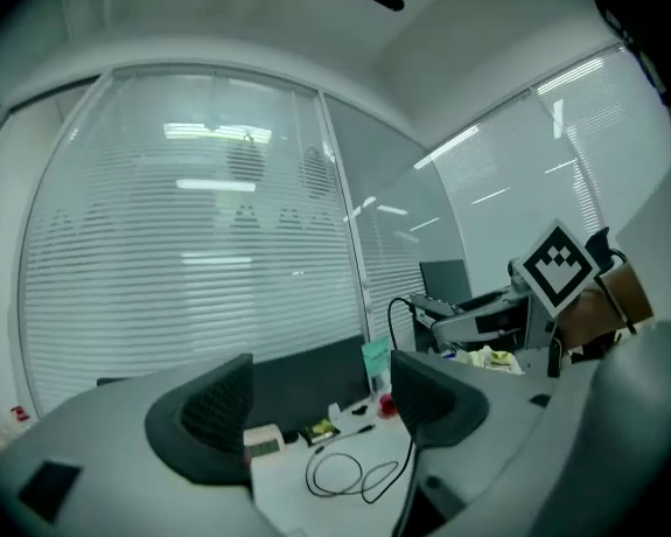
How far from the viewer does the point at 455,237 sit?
4.792 ft

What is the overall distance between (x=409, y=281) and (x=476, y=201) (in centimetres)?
122.2

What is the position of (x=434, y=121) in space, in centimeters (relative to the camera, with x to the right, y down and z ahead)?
(109.6, -158.4, 146.0)

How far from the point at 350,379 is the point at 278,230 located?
58.3 centimetres

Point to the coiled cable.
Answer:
(354,476)

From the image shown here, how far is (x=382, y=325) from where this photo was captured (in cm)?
74.7

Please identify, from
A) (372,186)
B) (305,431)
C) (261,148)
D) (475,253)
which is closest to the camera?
(305,431)

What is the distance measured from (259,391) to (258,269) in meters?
0.367

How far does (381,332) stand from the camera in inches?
28.83

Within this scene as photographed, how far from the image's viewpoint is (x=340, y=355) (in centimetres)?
55.2

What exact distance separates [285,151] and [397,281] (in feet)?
2.674

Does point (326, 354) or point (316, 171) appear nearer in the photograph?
point (326, 354)

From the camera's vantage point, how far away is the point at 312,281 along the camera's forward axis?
24.54 inches

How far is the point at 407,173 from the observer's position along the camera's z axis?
1.213 metres

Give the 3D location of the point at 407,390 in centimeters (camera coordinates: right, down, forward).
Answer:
(3.3, 5.4, 6.6)

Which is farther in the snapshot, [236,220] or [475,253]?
[475,253]

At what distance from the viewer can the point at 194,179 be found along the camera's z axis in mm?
464

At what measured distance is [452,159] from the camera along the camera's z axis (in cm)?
144.2
